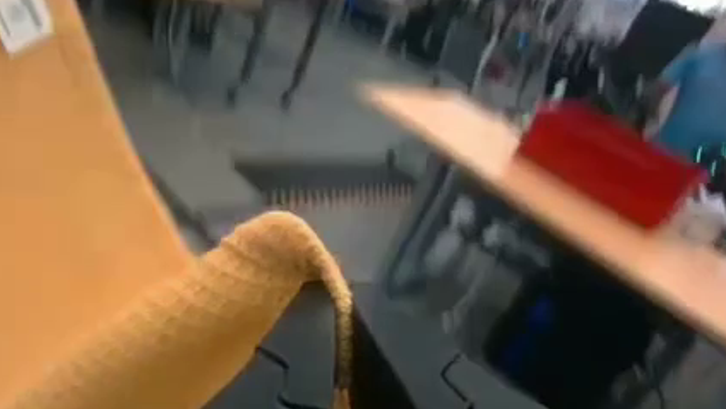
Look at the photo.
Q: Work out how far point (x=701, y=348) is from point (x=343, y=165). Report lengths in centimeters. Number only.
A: 220.8
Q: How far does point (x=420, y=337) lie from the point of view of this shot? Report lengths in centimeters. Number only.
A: 8.0
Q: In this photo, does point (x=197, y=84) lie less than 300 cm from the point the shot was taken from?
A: No.
